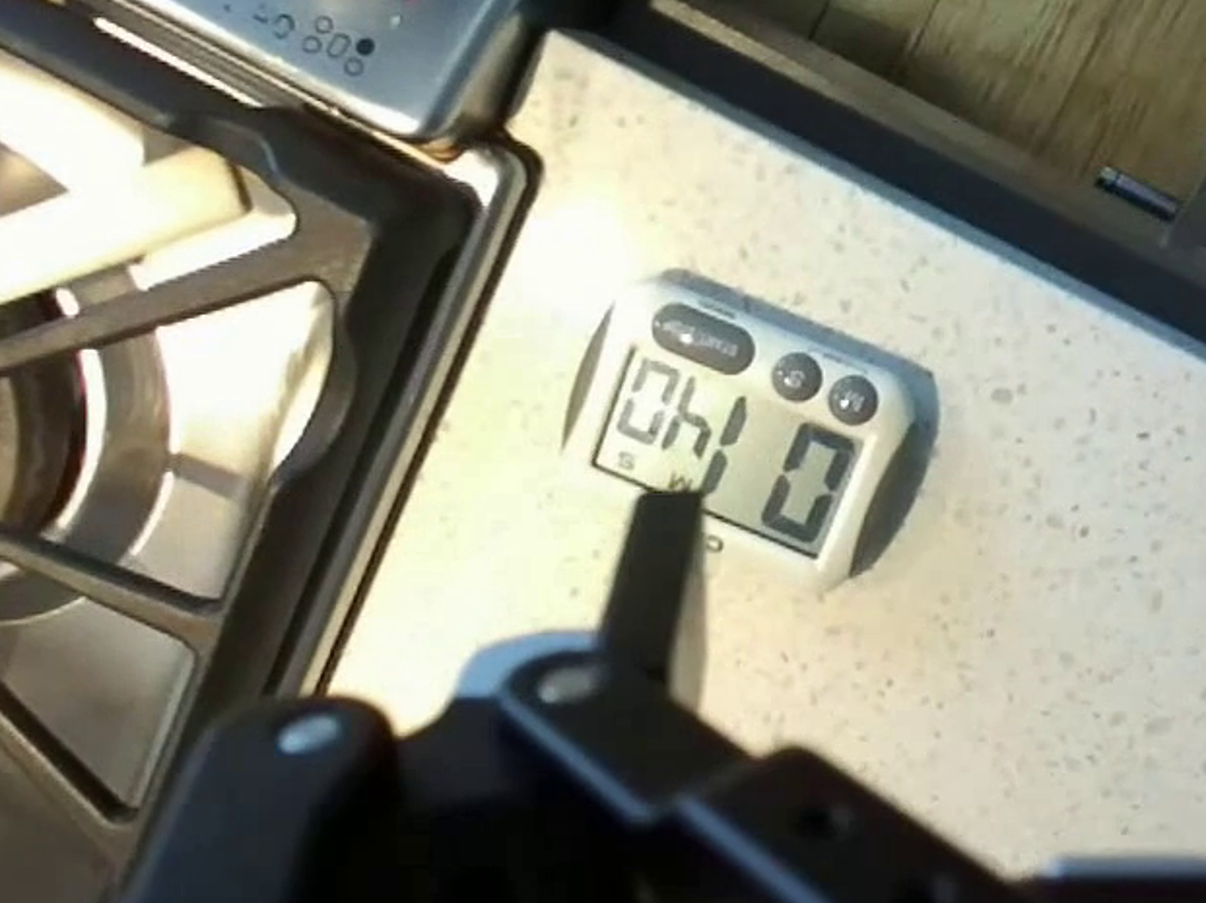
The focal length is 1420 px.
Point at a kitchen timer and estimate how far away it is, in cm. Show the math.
Position in the image: (748, 434)
Endpoints: (591, 342), (889, 486)
Size in the image = sqrt((889 - 591)**2 + (486 - 342)**2) = 331 px
Actual size ~ 8.1 cm
Depth = focal length * actual size / size in the image = 1420 * 8.1 / 331 = 34.7 cm
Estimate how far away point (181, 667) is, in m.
0.413
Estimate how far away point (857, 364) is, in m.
0.347
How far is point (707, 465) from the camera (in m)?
0.353
